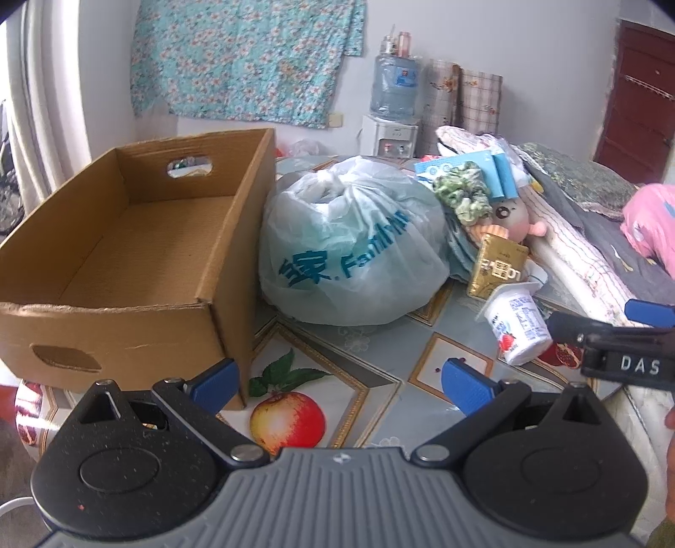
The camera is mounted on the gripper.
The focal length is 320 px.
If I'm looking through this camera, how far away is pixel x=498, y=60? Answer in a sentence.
I'd say 4.9 feet.
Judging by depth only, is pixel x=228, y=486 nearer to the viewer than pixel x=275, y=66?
yes
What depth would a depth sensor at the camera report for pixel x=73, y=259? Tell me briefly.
Looks like 1.0 feet.
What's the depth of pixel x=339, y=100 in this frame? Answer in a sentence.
The camera is 5.5 feet from pixel x=339, y=100.
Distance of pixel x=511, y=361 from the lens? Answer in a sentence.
It's roughly 0.9 feet from the lens.
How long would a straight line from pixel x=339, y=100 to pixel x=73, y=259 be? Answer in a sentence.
It comes to 5.9 feet.
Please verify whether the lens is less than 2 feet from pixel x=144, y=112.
no
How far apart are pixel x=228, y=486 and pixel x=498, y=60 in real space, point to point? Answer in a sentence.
My estimate is 7.8 feet.
